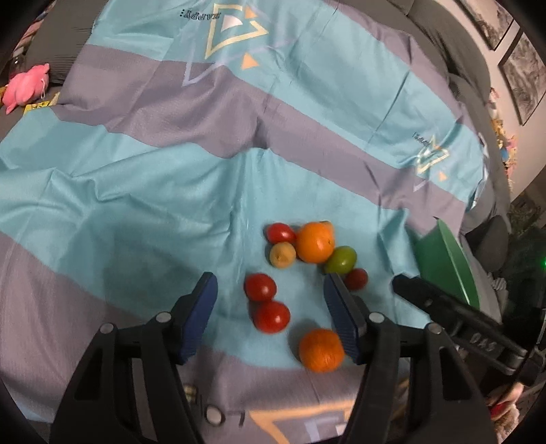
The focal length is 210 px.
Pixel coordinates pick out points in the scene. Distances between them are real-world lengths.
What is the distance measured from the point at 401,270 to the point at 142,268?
31.0cm

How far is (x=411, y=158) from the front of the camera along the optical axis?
437mm

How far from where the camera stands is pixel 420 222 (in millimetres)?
413

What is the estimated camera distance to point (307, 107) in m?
0.350

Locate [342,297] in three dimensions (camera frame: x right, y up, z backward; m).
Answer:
(0.032, -0.034, -0.089)

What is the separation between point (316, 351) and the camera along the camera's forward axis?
140 millimetres

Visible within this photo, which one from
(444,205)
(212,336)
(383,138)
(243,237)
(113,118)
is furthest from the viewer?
(444,205)

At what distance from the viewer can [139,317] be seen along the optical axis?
12.5 cm

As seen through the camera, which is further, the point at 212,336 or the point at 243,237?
the point at 243,237

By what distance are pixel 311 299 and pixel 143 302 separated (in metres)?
0.156

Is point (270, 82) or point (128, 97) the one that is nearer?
point (128, 97)

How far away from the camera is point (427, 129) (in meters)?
0.383

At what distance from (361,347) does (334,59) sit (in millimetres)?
422

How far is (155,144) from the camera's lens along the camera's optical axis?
0.235 m

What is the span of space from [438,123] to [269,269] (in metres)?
0.555

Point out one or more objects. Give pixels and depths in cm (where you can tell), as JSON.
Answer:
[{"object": "wrinkled turquoise-and-grey striped cloth", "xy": [137, 205], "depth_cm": 17.7}, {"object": "pink plush toy", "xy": [25, 86]}, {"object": "oval green tomato", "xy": [340, 258], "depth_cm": 21.6}, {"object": "small yellowish fruit", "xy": [283, 255], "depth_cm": 19.7}, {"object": "red tomato", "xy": [279, 233], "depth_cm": 21.2}, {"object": "small dimpled orange", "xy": [321, 350], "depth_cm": 14.0}]

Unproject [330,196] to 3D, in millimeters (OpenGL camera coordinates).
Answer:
(81, 38, -288)

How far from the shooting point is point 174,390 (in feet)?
0.128
